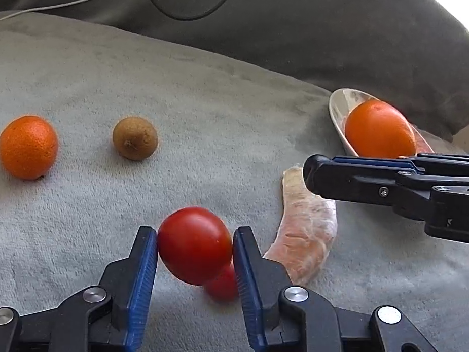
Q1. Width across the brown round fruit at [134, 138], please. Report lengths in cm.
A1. 2.7 centimeters

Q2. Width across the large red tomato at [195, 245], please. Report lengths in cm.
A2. 2.9 centimeters

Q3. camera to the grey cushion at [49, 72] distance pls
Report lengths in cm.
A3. 22.8 centimeters

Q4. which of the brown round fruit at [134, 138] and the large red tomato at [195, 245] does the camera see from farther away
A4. The brown round fruit

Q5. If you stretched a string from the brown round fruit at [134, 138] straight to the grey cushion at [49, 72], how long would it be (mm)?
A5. 108 millimeters

